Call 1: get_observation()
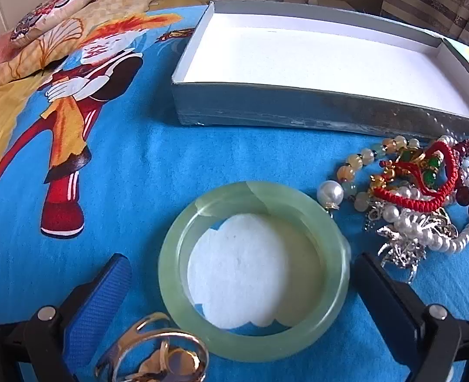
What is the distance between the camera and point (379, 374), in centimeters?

8.3 cm

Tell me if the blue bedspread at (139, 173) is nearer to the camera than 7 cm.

no

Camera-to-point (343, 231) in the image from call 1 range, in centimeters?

12.2 cm

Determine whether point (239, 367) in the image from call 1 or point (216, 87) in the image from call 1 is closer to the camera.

point (239, 367) in the image from call 1

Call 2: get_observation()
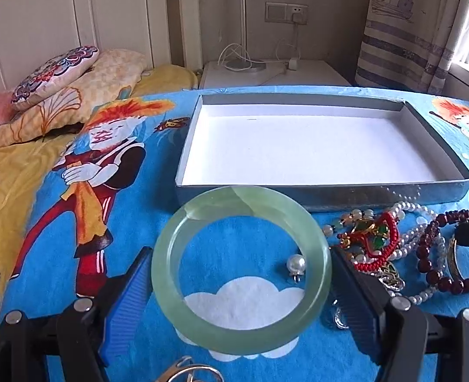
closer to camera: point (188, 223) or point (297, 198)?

point (188, 223)

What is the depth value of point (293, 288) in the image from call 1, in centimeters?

10.8 cm

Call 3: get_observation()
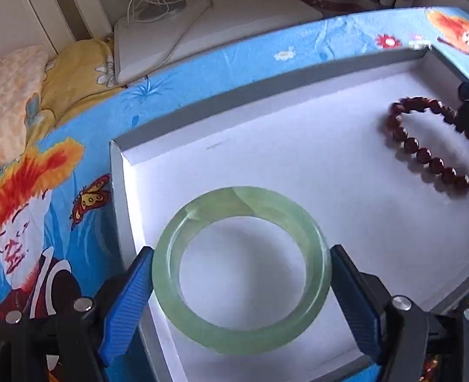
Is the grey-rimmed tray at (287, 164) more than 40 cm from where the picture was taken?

no

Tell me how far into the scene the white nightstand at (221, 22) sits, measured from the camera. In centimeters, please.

55.8 cm

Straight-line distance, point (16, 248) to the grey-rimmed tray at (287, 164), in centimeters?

23.2 cm

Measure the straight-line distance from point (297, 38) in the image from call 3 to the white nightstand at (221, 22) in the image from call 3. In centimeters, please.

41.4 cm

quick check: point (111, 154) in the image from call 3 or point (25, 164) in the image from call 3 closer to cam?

point (111, 154) in the image from call 3

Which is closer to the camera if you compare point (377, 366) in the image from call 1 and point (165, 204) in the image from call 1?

point (377, 366) in the image from call 1

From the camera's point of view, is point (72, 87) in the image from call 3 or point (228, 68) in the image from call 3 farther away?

point (72, 87) in the image from call 3

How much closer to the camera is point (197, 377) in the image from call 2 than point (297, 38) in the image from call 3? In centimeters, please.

11.5 cm

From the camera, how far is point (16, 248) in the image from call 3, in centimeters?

17.0 cm

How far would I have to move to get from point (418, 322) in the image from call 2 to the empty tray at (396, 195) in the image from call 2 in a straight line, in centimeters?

17.0 cm

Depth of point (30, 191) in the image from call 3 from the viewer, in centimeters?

19.6 cm

